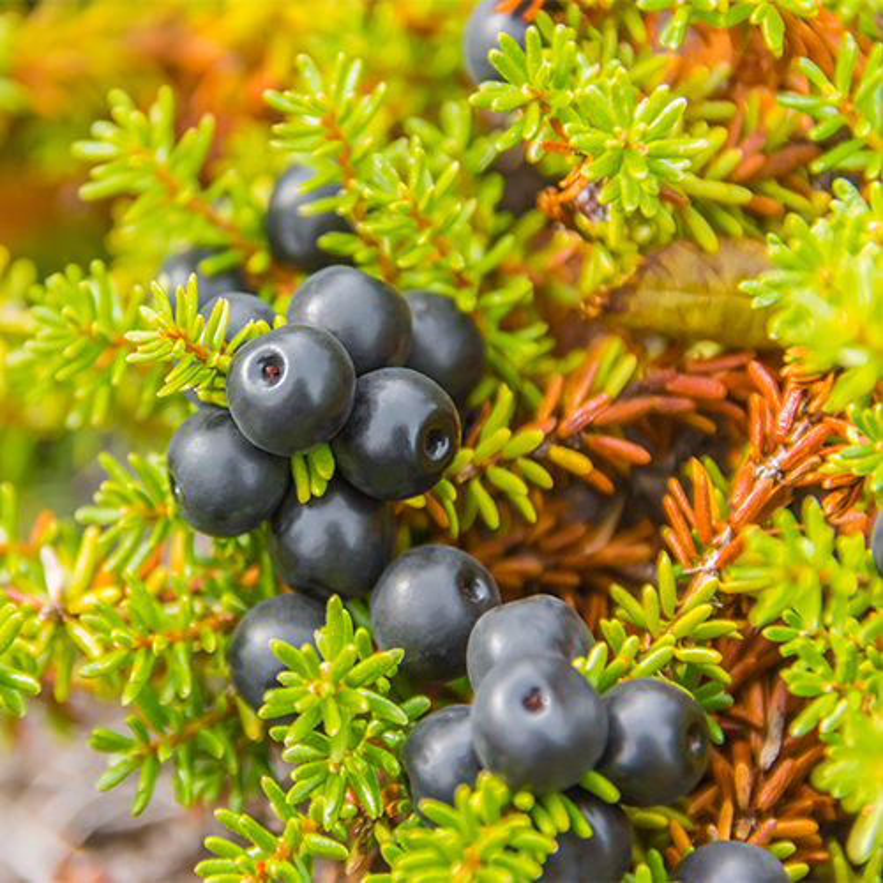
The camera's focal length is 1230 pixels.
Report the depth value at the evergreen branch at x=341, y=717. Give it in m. 0.073 metres.
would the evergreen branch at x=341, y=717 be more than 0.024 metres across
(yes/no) No.
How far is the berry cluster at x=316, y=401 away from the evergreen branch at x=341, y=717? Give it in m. 0.019 metres.
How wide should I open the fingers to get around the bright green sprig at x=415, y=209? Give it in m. 0.013 metres.
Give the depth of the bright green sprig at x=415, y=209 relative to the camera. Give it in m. 0.086 metres.
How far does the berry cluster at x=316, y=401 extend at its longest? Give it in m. 0.026 metres.
